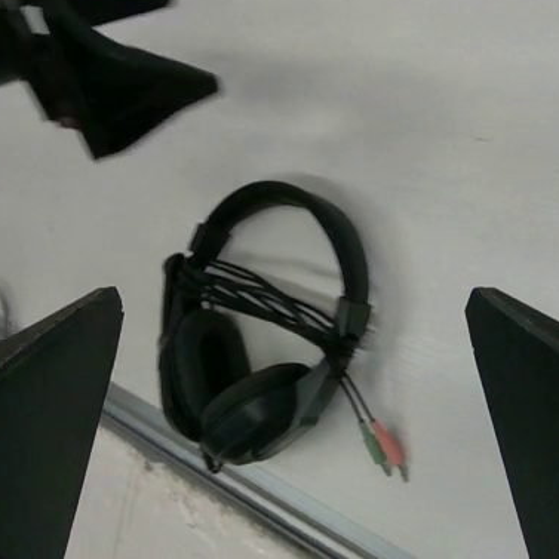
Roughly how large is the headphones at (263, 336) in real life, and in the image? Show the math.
Real span: about 19.0 cm
Edge pixels: (254, 460), (275, 182)
Span in pixels = sqrt((275 - 254)^2 + (460 - 182)^2) = 279 px
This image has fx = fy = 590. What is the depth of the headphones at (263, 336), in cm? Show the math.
Depth = focal length * real span / span in pixels = 590 * 19.0 / 279 = 40.2 cm
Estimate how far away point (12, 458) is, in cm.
9.3
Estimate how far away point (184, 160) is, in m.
0.52
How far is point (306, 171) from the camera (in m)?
0.45
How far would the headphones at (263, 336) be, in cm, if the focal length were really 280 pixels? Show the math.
Depth = focal length * real span / span in pixels = 280 * 19.0 / 279 = 19.1 cm
